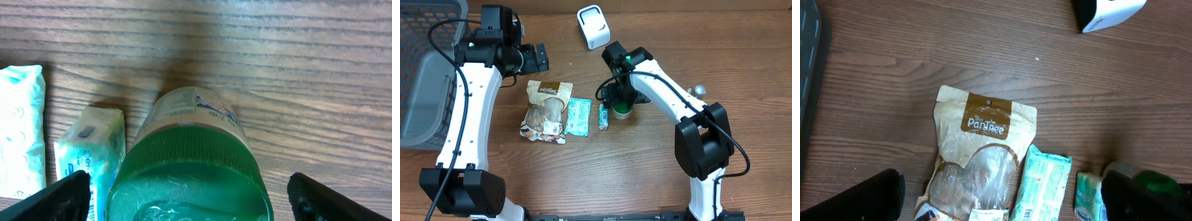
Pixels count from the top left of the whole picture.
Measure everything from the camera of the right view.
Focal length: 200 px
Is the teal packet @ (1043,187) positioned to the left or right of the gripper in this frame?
Right!
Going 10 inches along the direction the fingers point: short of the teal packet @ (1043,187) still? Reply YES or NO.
NO
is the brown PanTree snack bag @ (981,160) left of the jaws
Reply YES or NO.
YES
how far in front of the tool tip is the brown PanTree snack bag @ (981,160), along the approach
15.1 centimetres or so.
